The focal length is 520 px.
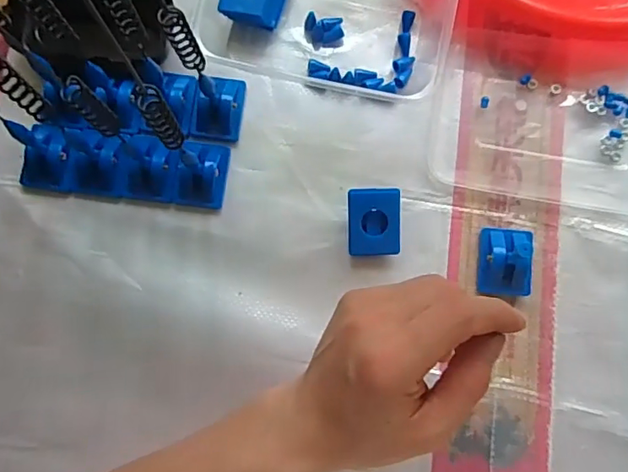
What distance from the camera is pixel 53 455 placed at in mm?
332

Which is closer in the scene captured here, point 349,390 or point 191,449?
point 349,390

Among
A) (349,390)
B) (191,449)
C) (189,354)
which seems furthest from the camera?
(189,354)

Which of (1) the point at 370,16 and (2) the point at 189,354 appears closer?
(2) the point at 189,354

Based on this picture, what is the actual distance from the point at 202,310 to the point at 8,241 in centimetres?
14.1

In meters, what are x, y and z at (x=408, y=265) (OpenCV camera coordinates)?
(0.064, 0.020, 0.357)

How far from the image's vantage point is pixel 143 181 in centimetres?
35.5

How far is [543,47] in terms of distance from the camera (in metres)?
0.379

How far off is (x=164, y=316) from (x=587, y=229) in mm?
294

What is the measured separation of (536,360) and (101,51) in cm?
35.5

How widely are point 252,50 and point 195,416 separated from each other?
0.255 m

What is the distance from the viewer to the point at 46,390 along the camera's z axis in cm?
34.0

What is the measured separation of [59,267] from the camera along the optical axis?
0.352 m

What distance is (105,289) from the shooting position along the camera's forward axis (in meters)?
0.349

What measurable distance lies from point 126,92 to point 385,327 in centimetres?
24.3

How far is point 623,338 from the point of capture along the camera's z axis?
13.83 inches

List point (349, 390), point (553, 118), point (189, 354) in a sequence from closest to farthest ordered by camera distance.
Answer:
point (349, 390) → point (189, 354) → point (553, 118)

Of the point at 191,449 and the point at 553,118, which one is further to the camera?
the point at 553,118

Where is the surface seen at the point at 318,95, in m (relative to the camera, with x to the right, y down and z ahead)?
(0.003, -0.100, 0.375)

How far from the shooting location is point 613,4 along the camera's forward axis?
385 millimetres

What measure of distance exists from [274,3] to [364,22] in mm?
66

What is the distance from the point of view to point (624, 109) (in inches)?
14.40

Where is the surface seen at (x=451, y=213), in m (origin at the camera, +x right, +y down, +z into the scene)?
(0.095, -0.016, 0.364)
